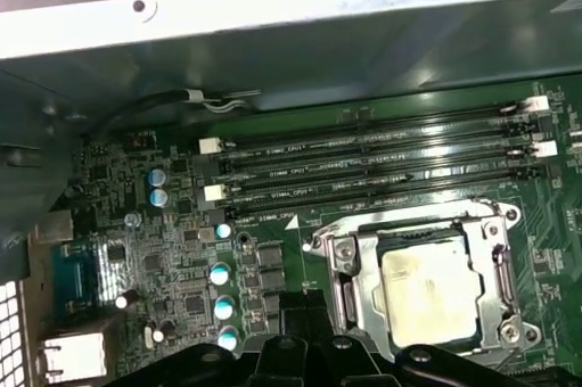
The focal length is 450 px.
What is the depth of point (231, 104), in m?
0.192
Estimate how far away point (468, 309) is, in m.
0.201
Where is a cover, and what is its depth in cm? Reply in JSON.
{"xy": [358, 282], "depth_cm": 20.2}
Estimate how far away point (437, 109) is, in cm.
21.5
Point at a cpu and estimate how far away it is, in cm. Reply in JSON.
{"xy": [427, 295], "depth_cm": 20.0}
